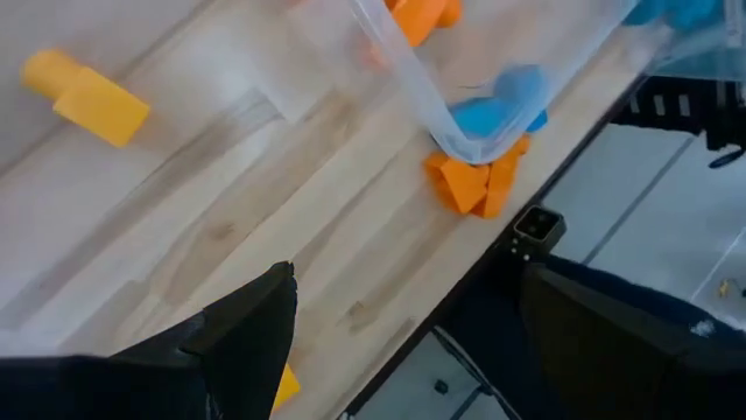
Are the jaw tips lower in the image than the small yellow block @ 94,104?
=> Yes
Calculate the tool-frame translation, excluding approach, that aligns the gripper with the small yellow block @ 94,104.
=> Left by 17.1 cm, up by 4.1 cm
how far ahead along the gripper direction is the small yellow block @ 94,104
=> 12.4 cm
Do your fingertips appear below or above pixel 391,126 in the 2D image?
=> Below
